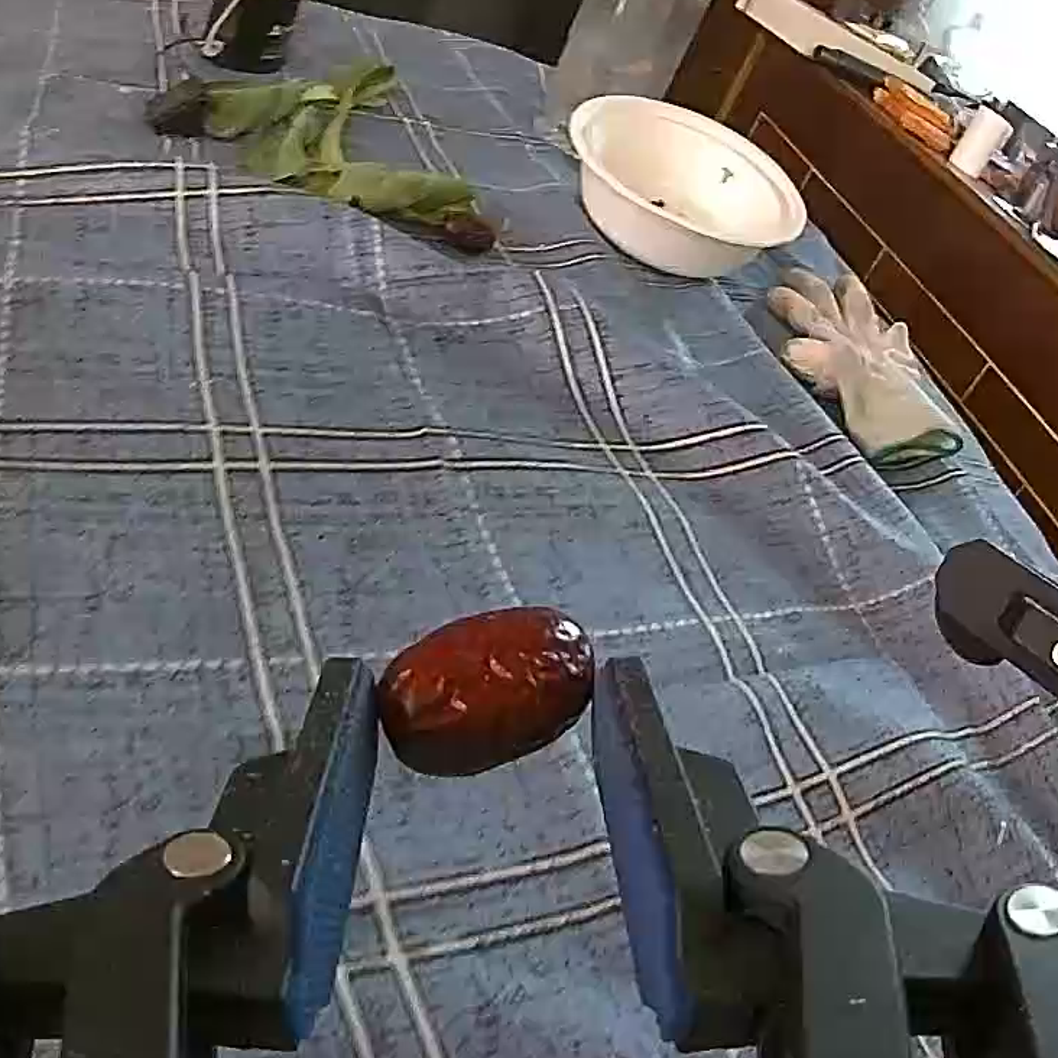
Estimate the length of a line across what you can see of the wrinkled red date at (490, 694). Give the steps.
Real span ≈ 2.2 cm
Edges: (460, 617), (516, 761)
Apparent span = √((516 − 460)² + (761 − 617)²) = 155 px
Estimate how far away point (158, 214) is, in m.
0.35
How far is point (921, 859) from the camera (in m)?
0.24
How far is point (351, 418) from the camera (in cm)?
31.0
